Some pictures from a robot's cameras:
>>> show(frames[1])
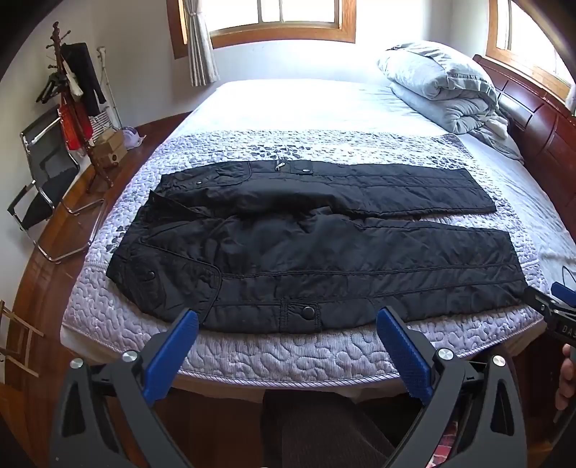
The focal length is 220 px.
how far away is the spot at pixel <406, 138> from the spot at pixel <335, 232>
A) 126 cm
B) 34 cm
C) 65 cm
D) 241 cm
C) 65 cm
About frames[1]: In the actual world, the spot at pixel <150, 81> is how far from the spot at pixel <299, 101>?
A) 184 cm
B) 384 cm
A) 184 cm
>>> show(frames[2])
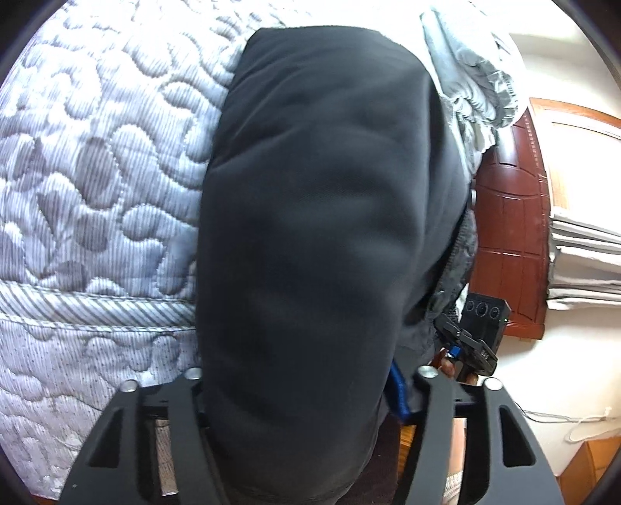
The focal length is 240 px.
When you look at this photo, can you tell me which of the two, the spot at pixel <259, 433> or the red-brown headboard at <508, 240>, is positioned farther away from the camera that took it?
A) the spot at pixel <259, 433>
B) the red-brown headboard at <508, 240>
B) the red-brown headboard at <508, 240>
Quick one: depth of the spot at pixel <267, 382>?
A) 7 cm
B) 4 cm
A) 7 cm
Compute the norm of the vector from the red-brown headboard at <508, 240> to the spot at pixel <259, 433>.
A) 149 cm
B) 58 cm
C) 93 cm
A) 149 cm
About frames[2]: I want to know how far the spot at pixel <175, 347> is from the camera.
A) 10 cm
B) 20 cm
A) 10 cm
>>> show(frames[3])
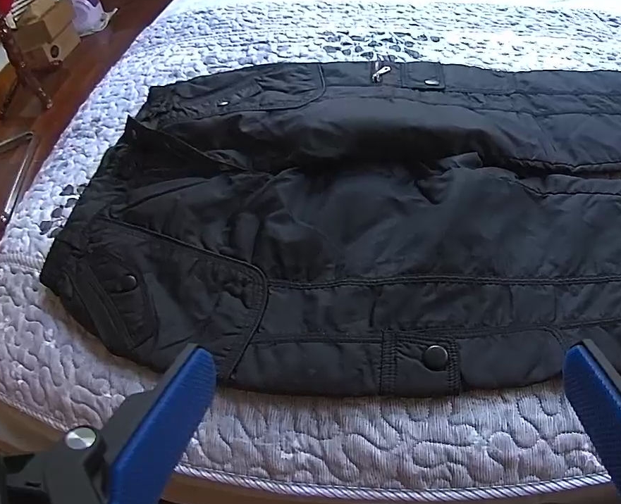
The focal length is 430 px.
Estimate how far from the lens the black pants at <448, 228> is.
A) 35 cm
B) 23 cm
A) 35 cm
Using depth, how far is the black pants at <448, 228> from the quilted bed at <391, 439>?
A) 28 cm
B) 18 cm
B) 18 cm
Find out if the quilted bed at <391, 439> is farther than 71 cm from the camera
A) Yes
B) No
B) No
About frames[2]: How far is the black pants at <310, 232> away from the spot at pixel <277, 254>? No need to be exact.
1 cm
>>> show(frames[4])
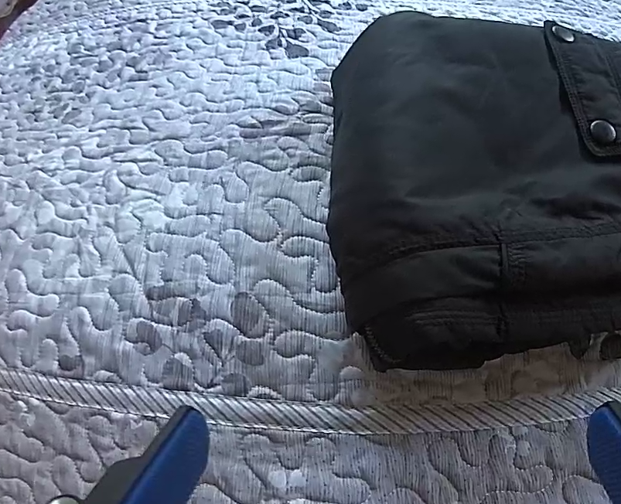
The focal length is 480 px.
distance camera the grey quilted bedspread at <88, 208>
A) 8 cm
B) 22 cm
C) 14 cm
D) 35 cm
D) 35 cm
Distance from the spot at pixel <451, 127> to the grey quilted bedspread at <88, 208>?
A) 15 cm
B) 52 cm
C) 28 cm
C) 28 cm
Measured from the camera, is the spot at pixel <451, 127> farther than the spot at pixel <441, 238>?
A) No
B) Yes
B) Yes
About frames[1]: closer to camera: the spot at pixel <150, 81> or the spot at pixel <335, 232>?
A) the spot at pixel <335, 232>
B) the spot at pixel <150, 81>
A) the spot at pixel <335, 232>
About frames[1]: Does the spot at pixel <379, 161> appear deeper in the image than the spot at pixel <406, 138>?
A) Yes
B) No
B) No
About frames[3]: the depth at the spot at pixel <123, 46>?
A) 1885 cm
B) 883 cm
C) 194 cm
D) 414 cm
C) 194 cm
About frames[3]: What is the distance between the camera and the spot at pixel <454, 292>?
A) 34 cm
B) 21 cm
A) 34 cm
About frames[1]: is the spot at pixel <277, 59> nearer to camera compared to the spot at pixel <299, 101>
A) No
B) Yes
A) No
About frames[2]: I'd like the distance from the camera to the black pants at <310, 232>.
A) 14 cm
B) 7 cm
B) 7 cm
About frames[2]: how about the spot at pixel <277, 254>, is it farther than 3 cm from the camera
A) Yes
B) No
A) Yes
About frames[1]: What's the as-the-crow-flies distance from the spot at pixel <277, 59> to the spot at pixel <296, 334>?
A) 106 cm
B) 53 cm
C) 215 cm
C) 215 cm
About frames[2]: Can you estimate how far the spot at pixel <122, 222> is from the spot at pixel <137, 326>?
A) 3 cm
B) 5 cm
B) 5 cm
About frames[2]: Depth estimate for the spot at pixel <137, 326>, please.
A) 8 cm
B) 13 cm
A) 8 cm
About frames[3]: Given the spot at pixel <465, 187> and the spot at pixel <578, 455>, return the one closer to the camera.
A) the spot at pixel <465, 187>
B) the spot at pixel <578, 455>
B) the spot at pixel <578, 455>
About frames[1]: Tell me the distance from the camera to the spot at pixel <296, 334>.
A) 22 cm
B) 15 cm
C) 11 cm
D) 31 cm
D) 31 cm
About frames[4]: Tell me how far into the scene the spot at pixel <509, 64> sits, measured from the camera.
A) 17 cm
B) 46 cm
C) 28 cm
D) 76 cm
C) 28 cm
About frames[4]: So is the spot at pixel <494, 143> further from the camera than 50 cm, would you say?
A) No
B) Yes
A) No
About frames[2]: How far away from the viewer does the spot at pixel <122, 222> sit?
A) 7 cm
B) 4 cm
A) 7 cm
